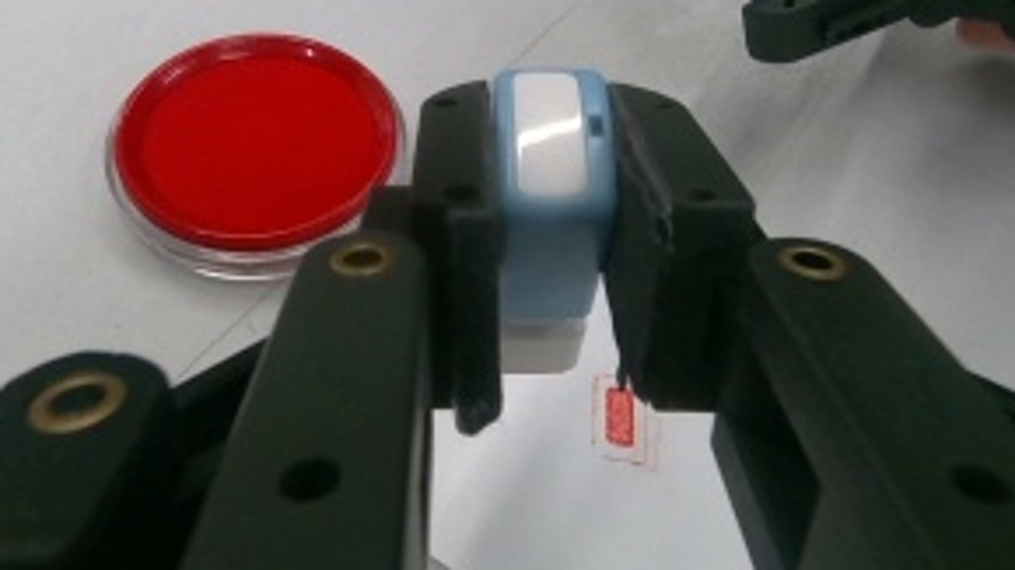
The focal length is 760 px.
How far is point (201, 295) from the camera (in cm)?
19.2
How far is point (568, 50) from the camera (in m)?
0.26
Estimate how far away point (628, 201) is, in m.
0.10
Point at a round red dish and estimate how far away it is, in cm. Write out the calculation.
Pixel: (253, 155)
Edge pixels: (109, 156), (399, 134)
Apparent span = sqrt((399 - 109)**2 + (156 - 134)**2) = 291 px
True span ~ 7.5 cm
Distance from the camera = focal length * true span / apparent span = 760 * 7.5 / 291 = 19.6 cm
